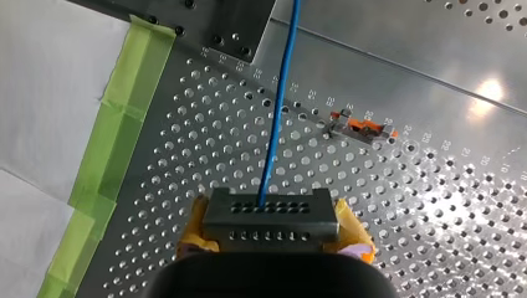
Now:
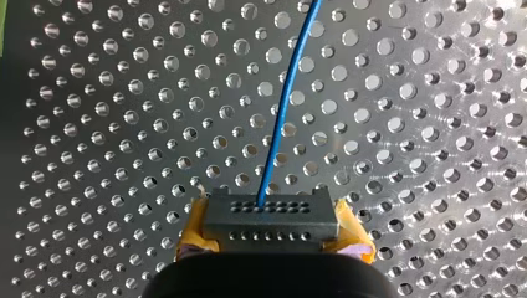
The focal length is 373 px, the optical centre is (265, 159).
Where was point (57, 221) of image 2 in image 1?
out of view
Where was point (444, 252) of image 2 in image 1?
out of view
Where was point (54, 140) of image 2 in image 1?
[121, 293]
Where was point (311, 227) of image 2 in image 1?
moved
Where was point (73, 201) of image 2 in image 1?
out of view
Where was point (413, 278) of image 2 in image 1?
out of view
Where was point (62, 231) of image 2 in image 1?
out of view
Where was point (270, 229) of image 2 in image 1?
moved
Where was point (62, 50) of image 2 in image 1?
[140, 243]
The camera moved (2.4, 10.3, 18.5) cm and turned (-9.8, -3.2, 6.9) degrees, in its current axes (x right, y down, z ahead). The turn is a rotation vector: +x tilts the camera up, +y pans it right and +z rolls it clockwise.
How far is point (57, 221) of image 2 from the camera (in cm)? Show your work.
In image 1: out of view, so can't triangulate
Depth by eye: about 26.9 cm
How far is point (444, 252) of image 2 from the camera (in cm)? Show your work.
In image 1: out of view, so can't triangulate
Depth by eye: about 23.6 cm
